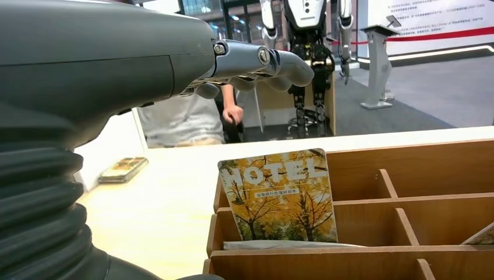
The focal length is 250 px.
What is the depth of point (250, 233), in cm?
13.3
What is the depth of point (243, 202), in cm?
12.5
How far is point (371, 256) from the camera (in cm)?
10.5
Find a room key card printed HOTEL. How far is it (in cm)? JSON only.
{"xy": [277, 186], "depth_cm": 11.8}
